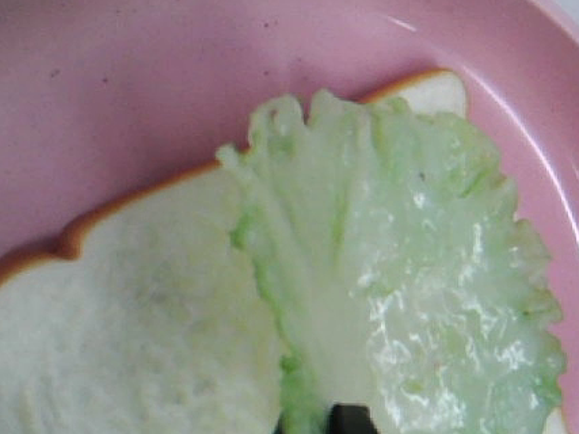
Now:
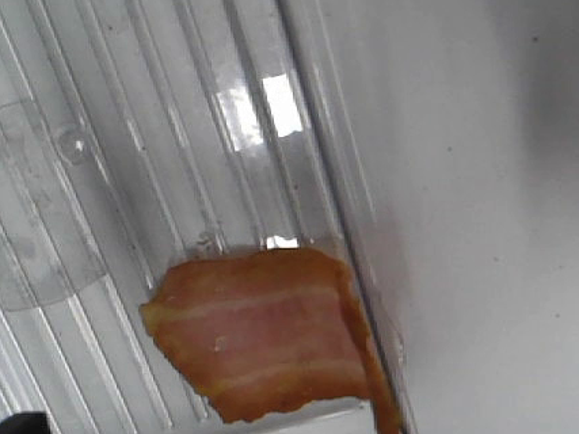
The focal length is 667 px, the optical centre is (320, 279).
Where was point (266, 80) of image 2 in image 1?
out of view
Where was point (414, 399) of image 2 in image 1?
out of view
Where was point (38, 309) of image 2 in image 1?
out of view
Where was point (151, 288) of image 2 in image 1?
out of view
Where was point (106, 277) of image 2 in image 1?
out of view
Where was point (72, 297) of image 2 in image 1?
out of view
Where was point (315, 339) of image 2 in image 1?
out of view
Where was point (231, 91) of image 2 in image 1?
out of view
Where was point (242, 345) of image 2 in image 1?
out of view
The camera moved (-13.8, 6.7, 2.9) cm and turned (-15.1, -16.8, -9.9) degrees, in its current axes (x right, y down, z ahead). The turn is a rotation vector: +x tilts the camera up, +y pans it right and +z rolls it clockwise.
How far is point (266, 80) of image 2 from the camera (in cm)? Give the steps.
Same point in image 1: out of view, so can't triangulate
Estimated depth ≈ 16.5 cm
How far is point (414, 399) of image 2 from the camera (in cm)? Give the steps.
Same point in image 1: out of view, so can't triangulate
Estimated depth ≈ 19.4 cm
